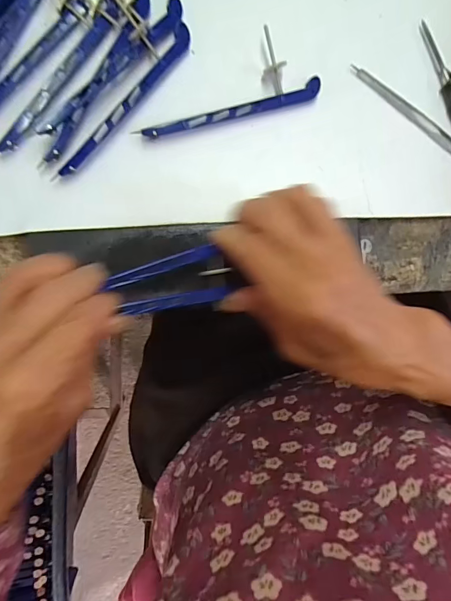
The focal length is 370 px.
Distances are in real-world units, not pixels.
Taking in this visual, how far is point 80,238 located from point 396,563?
0.787 feet

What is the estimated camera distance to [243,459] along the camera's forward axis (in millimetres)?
245

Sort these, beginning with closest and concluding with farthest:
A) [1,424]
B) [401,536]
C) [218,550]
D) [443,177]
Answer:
[1,424] < [401,536] < [218,550] < [443,177]

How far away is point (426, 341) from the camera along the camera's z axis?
200mm

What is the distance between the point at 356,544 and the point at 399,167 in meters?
0.235

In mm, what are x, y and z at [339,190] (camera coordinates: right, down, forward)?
(78, -75, 254)

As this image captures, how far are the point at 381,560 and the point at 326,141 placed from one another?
0.796 feet

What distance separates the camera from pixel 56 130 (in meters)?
0.222

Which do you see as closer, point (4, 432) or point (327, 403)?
point (4, 432)

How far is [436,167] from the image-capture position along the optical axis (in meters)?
0.264

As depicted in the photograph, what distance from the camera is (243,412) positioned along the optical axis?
289 millimetres

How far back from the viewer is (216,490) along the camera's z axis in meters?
0.230

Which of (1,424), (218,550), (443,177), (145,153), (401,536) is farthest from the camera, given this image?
(443,177)

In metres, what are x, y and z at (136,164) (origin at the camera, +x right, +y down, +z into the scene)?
(-0.057, -0.086, 0.236)

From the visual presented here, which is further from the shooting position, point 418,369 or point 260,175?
point 260,175

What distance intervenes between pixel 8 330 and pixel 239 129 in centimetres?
18.4

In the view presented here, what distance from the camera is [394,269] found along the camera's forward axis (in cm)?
26.7

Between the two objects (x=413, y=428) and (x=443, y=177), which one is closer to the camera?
(x=413, y=428)

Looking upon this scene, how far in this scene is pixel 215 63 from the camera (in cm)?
24.0

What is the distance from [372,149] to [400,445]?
19.2 cm

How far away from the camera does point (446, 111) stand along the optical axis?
0.858ft

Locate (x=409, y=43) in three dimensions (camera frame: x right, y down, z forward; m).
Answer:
(0.128, -0.179, 0.258)

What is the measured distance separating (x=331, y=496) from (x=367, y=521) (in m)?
0.024
